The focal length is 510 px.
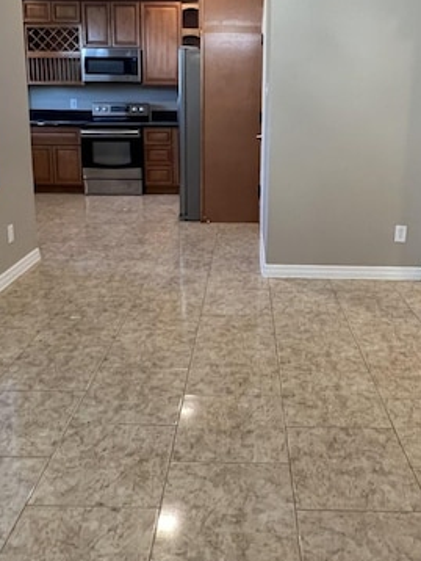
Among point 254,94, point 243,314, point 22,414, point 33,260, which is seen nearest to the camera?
point 22,414

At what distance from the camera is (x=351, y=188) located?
3.38 metres

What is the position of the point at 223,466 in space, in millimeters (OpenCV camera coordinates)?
(55, 613, 1920)

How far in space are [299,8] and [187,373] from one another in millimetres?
2307

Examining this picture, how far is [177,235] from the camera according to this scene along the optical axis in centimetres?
476

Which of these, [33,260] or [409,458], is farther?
[33,260]

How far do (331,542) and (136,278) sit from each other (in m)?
2.39

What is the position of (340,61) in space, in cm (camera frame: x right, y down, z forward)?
(85, -144, 310)

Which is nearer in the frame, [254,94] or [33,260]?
[33,260]

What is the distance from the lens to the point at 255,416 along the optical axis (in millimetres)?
2177

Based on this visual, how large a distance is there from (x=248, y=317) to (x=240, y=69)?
2675 mm

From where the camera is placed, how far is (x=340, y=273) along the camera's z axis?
141 inches

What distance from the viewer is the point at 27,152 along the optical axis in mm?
3717

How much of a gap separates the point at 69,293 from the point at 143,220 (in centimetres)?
202

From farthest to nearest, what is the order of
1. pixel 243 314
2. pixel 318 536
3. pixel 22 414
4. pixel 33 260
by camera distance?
1. pixel 33 260
2. pixel 243 314
3. pixel 22 414
4. pixel 318 536

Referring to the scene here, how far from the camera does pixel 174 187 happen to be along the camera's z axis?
253 inches

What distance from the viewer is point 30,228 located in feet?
12.6

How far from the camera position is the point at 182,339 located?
2810 mm

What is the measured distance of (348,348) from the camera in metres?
2.68

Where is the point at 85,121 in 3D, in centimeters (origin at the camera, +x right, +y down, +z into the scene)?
(-158, -210, 644)

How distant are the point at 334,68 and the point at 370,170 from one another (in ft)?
2.35

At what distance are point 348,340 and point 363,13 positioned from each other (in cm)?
203
